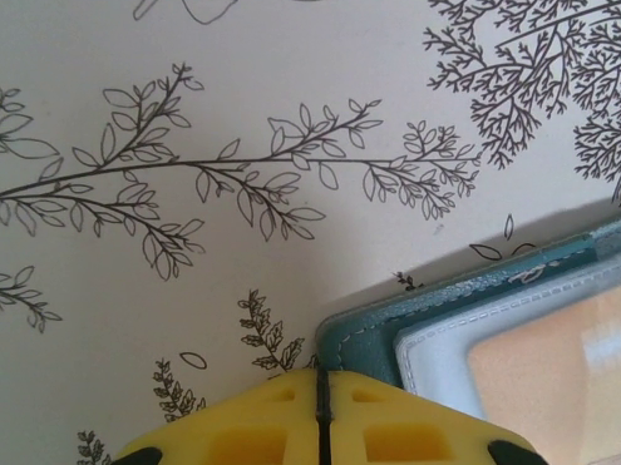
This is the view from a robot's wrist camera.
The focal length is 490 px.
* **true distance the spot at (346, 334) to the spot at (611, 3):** 82 millimetres.
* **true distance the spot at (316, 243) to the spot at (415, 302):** 22 millimetres.
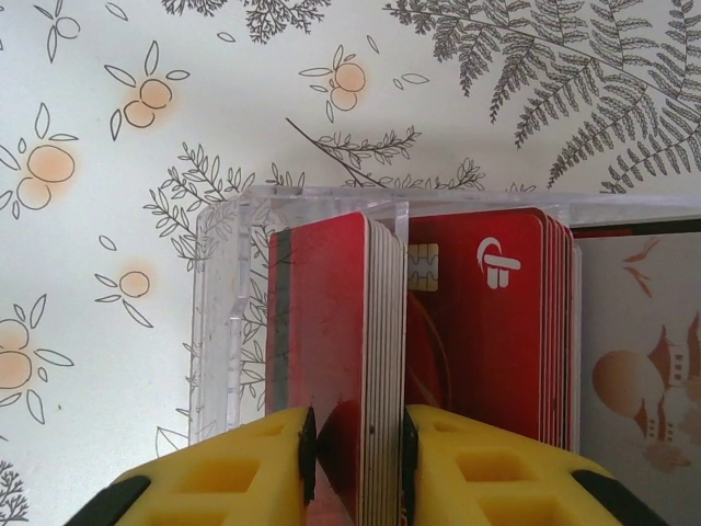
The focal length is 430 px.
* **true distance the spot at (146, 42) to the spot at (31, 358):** 101 millimetres.
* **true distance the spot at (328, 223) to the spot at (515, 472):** 57 millimetres.
